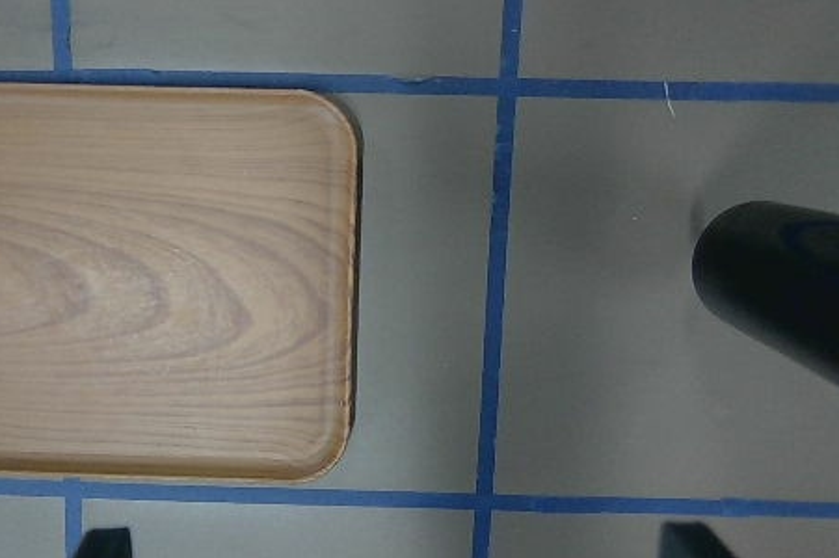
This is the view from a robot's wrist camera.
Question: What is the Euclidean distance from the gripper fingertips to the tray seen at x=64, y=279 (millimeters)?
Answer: 367 mm.

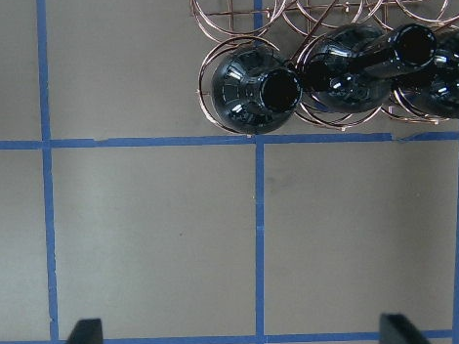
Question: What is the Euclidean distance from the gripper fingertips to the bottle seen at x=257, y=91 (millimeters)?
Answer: 147 mm.

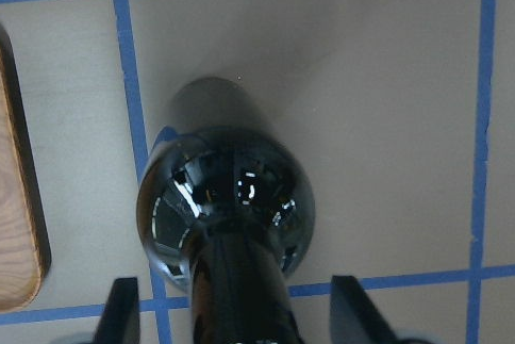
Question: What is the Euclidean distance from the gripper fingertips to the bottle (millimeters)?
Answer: 29 mm.

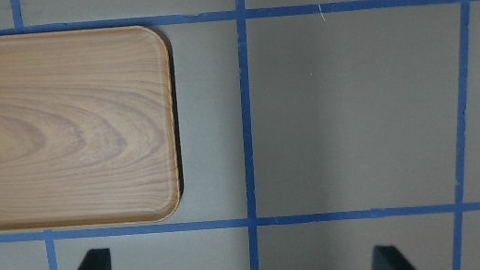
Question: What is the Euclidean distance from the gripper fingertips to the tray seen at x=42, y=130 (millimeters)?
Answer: 382 mm.

